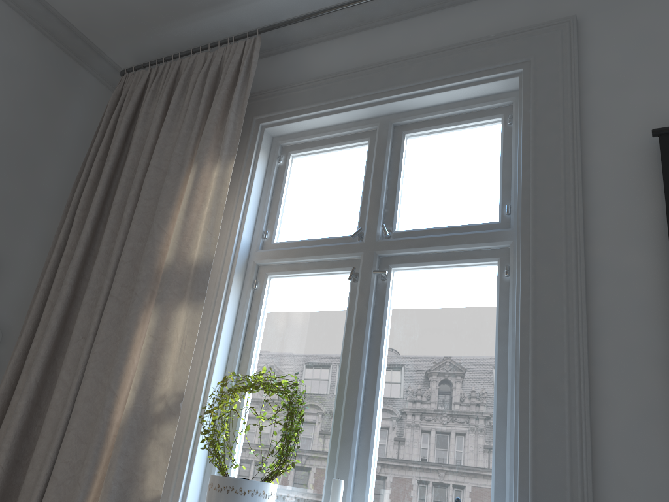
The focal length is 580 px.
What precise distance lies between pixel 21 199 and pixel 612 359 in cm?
240

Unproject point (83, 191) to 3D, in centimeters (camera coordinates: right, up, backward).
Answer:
(-105, 30, -243)

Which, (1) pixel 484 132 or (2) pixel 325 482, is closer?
(2) pixel 325 482

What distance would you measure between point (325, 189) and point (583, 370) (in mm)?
1219

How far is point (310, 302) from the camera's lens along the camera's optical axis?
2.14 m

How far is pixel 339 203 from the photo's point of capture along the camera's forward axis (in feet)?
7.45

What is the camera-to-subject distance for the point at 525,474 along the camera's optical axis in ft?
4.80

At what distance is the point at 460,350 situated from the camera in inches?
71.4

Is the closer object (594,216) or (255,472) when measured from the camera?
(594,216)

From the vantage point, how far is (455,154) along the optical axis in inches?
83.2

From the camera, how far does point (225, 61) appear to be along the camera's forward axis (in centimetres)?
242

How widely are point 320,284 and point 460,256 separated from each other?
54cm

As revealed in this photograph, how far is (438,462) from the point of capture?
5.61ft

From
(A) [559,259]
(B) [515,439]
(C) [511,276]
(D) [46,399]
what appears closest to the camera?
(B) [515,439]

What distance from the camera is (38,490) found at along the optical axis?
1826 mm

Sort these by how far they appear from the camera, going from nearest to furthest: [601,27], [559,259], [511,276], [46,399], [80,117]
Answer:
1. [559,259]
2. [511,276]
3. [601,27]
4. [46,399]
5. [80,117]

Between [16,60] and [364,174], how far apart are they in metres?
1.66

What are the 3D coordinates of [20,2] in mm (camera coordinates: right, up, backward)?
(-1383, 1139, -2553)

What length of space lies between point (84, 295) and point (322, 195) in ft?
3.21

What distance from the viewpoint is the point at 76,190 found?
2445 millimetres

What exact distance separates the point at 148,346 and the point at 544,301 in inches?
48.6

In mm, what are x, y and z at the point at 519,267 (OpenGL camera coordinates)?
(544, -16, -1707)

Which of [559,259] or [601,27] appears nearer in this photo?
[559,259]
